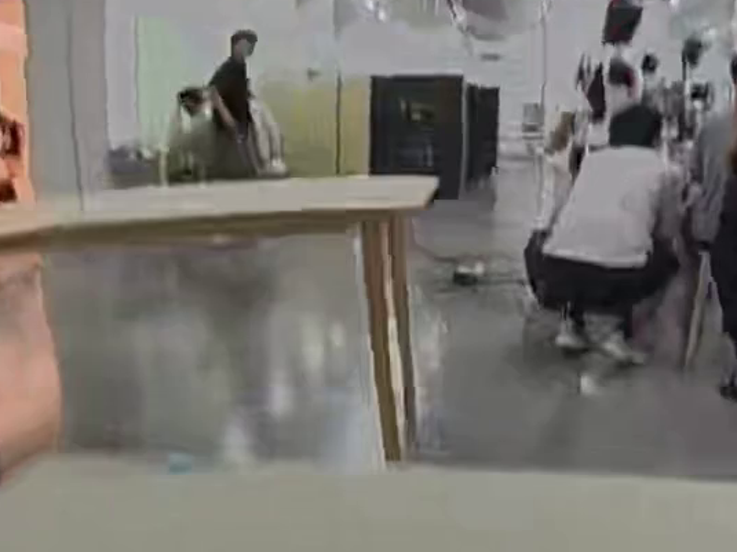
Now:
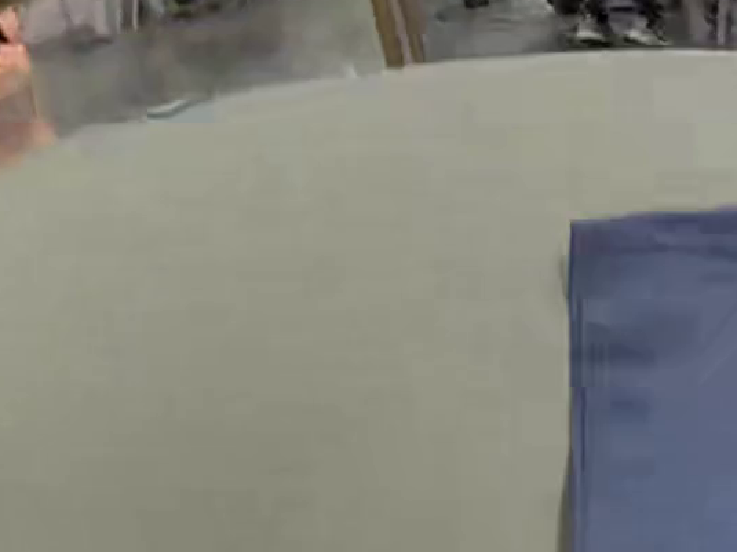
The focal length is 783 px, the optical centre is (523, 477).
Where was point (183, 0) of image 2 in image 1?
hidden
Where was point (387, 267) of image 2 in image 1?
out of view
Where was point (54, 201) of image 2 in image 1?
out of view
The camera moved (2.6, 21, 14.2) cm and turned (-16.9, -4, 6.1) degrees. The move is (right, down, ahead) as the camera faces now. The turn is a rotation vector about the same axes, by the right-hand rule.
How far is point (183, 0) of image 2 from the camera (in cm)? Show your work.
In image 1: hidden, so can't triangulate
Estimated depth ≈ 526.7 cm
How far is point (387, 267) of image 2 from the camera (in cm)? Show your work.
In image 1: out of view, so can't triangulate
Estimated depth ≈ 46.2 cm
